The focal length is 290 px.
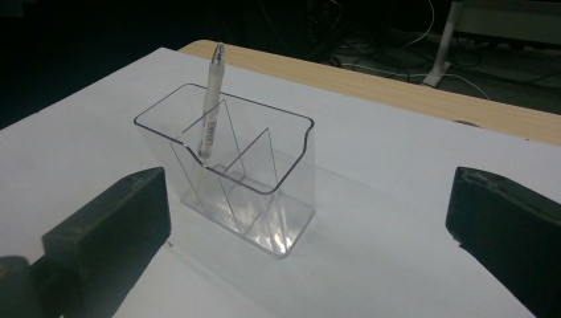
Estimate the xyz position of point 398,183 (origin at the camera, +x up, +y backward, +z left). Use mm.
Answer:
(-24, -275, -114)

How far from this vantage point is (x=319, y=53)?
168.5cm

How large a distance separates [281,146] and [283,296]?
0.371ft

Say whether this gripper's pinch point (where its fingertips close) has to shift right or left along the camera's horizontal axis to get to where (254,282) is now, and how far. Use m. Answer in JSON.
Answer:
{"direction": "left", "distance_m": 0.029}

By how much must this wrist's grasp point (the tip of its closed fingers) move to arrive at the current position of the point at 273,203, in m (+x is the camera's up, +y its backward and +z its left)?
(-0.021, -0.065, 0.013)

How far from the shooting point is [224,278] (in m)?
0.229

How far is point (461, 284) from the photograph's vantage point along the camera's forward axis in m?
0.206

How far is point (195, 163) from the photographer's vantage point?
0.651ft

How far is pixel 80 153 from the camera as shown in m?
0.363

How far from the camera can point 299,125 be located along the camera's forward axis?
20.3 cm

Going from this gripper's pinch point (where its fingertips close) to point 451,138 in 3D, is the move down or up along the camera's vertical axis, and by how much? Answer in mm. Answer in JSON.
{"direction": "up", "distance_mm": 28}

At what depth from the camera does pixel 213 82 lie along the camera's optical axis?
0.735ft

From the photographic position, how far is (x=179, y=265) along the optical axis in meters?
0.240

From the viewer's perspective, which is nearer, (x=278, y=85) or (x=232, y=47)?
(x=278, y=85)

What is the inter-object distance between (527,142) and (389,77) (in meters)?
1.377

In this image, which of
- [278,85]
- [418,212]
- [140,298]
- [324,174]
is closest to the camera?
[140,298]

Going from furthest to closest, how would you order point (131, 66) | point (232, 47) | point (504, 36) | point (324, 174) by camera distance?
point (504, 36) → point (232, 47) → point (131, 66) → point (324, 174)

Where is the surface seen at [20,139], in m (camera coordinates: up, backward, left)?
(0.026, -0.394, 0.358)

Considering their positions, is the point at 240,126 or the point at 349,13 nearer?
the point at 240,126

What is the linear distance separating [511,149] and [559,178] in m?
0.044

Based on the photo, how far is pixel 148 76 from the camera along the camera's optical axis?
494 millimetres

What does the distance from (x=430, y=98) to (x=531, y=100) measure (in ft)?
4.322

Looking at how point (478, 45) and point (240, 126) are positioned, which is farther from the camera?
point (478, 45)

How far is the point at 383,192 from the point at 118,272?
244 millimetres

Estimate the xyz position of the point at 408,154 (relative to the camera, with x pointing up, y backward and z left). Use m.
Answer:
(0.004, -0.299, -0.134)

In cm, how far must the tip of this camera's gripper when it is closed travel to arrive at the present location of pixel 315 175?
18.4

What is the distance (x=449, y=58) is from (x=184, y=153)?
6.052 ft
